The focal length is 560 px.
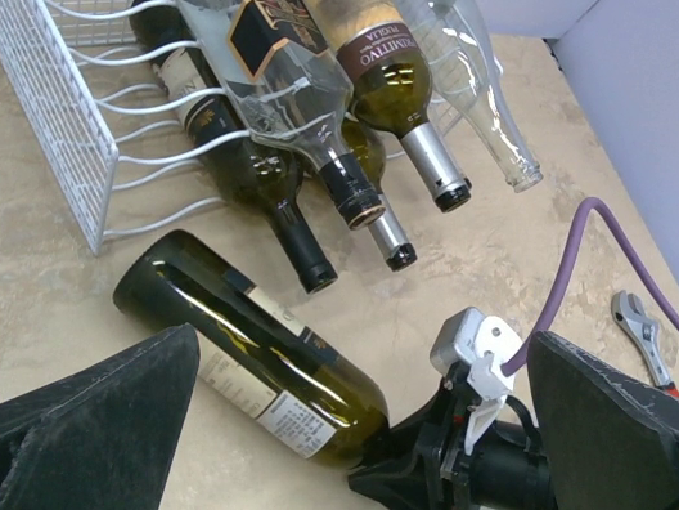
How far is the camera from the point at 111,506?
105 mm

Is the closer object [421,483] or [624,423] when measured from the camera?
[624,423]

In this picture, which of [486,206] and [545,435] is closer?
[545,435]

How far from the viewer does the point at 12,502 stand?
0.078m

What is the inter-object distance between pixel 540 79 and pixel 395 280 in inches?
18.76

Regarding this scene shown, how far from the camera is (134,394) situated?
11.3 centimetres

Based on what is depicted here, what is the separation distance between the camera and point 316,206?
543 mm

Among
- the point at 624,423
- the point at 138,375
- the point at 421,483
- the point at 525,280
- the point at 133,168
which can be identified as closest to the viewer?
the point at 624,423

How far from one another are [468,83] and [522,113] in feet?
1.048

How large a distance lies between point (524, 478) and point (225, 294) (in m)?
0.225

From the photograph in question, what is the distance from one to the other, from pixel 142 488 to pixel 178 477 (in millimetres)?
308

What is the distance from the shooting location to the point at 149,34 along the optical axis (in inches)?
17.93

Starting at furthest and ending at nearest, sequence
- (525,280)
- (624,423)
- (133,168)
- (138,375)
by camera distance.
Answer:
(525,280)
(133,168)
(138,375)
(624,423)

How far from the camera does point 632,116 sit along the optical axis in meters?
0.831

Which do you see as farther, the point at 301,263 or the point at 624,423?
the point at 301,263

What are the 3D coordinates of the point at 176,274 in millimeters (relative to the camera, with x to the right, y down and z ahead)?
(-107, 13, 379)

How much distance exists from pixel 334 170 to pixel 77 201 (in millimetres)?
193

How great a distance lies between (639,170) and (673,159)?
5.5 centimetres

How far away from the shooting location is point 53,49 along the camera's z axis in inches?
13.53

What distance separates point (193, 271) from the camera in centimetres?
38.4

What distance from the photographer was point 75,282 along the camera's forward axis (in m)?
0.422

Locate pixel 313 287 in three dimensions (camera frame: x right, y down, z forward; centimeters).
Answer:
(-2.0, 2.6, 44.9)

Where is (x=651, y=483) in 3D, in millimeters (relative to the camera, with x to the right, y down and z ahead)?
(46, 33, 77)
